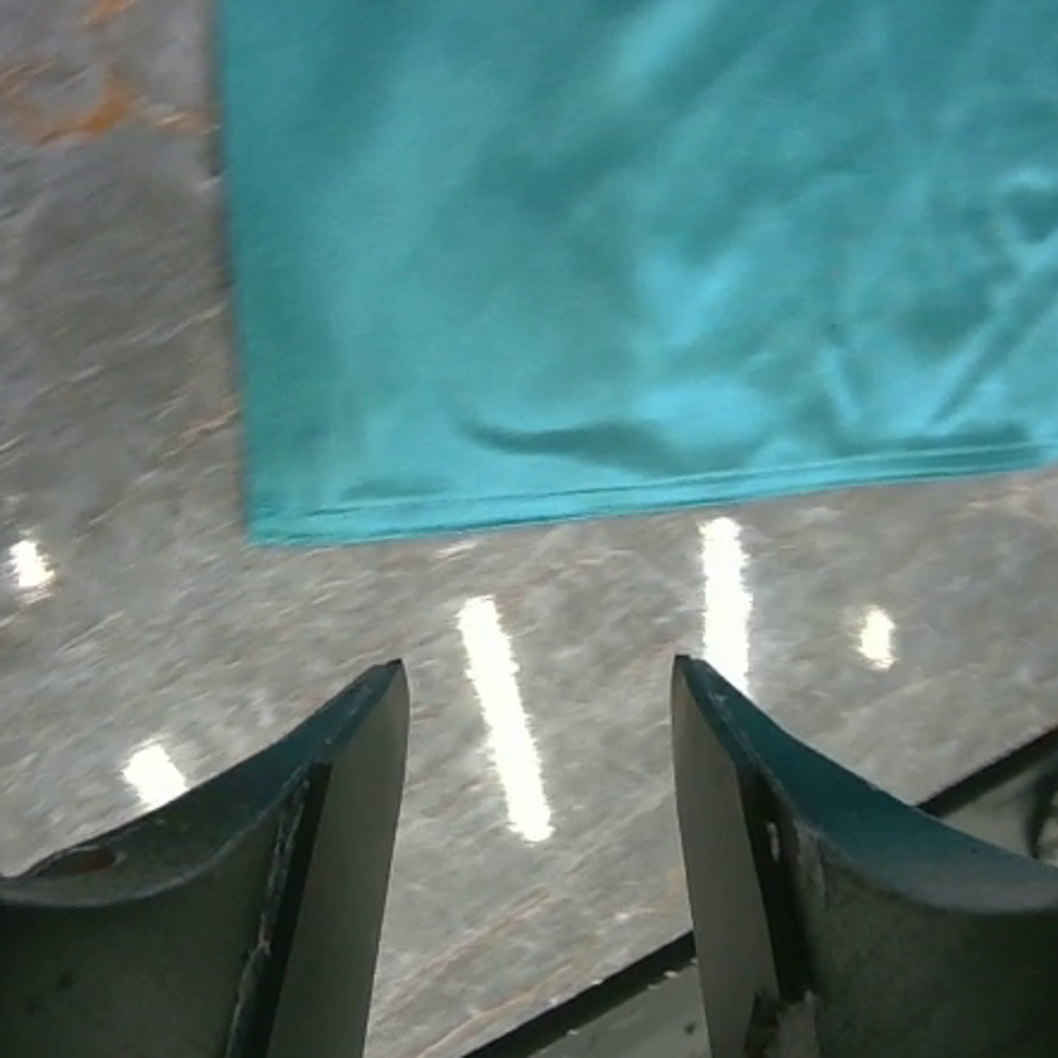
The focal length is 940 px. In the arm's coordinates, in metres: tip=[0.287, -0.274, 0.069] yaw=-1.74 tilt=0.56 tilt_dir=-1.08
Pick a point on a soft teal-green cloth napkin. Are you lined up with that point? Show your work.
Soft teal-green cloth napkin: pixel (584, 253)
Going straight down, the gripper lands at: (413, 522)
Error right in the picture ≈ 0.038 m
Error up in the picture ≈ 0.051 m
Picture right, in the arm's axes = (cos(yaw), sin(yaw)) = (cos(-1.74), sin(-1.74)) = (-0.168, -0.986)
Picture up, in the arm's axes = (-sin(yaw), cos(yaw)) = (0.986, -0.168)
Move = error right * picture right + error up * picture up = 0.038 * (-0.168, -0.986) + 0.051 * (0.986, -0.168) = (0.044, -0.046) m
New position = tip + move = (0.287, -0.274) + (0.044, -0.046) = (0.331, -0.320) m
Distance to move = sqrt(0.044^2 + (-0.046)^2) = 0.064 m
Lined up (within 0.02 m)? 0.064 >= 0.02, so no
